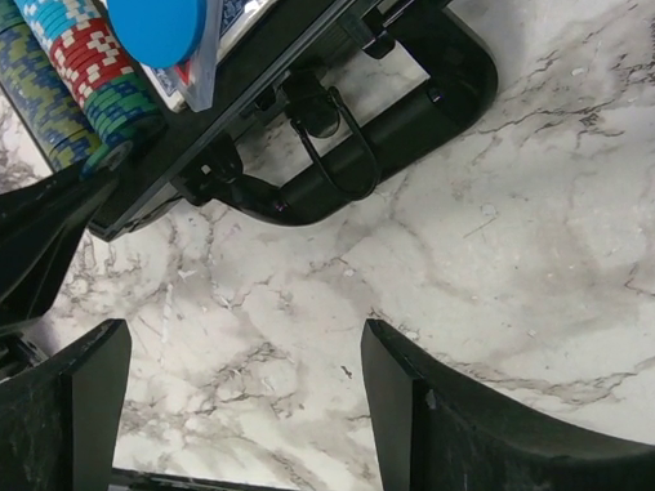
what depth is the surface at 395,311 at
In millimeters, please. The camera is 294 millimeters from the surface at 395,311.
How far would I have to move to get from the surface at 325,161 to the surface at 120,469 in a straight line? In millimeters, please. Looks like 456 millimeters.
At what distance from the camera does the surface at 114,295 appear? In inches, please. The camera is 17.1 inches from the surface at 114,295.
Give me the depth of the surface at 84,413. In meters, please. The depth is 0.105 meters.
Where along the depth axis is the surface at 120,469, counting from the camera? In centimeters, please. The camera is 55.3 centimeters from the surface at 120,469.
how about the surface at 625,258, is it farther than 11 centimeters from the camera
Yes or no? Yes.
